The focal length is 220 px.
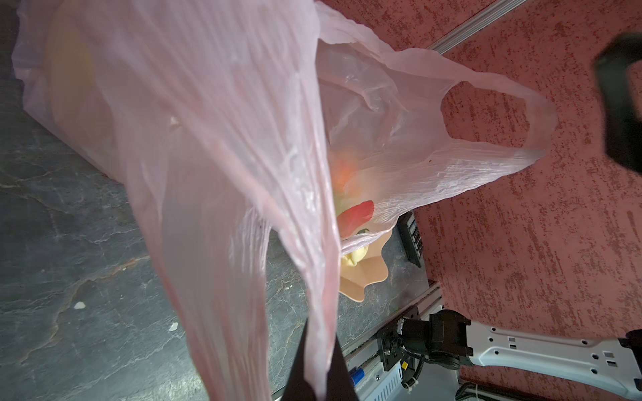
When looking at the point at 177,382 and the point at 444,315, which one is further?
the point at 444,315

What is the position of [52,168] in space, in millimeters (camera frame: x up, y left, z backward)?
(26, 240, -203)

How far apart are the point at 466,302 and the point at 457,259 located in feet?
0.408

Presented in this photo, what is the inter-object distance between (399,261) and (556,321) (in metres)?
0.420

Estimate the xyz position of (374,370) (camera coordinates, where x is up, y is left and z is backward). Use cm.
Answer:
(-31.3, -11.0, -44.2)

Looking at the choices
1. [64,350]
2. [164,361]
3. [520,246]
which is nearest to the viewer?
[64,350]

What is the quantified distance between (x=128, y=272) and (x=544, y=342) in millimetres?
611

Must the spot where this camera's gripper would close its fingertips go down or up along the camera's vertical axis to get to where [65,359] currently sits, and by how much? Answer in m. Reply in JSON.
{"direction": "down", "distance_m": 0.073}

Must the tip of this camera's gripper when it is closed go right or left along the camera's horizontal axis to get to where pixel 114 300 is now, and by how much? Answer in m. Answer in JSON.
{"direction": "left", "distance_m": 0.192}

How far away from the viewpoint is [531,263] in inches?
24.24

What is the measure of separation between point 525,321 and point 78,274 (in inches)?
36.51

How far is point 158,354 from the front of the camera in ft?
0.743

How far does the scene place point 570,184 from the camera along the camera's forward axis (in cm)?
56.9

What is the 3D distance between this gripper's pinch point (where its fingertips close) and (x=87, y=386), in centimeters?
23.8

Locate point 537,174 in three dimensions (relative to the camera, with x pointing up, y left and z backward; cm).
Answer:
(6.3, -59.3, -61.1)

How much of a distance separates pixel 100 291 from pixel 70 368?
0.056 m

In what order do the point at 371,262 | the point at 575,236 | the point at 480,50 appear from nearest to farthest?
the point at 371,262 → the point at 575,236 → the point at 480,50

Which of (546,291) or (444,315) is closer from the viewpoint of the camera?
(444,315)

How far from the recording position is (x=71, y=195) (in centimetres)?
20.7

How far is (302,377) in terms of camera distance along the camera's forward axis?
0.064 m

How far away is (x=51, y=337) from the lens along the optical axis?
0.183m

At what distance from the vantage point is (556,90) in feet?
1.929

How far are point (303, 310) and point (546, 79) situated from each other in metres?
0.822

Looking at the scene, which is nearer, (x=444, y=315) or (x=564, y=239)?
(x=444, y=315)

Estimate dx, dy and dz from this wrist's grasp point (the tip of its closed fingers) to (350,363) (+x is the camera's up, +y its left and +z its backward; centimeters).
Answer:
(-22.5, -5.9, -31.1)

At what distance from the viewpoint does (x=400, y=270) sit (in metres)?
0.610

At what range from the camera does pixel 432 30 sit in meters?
0.717
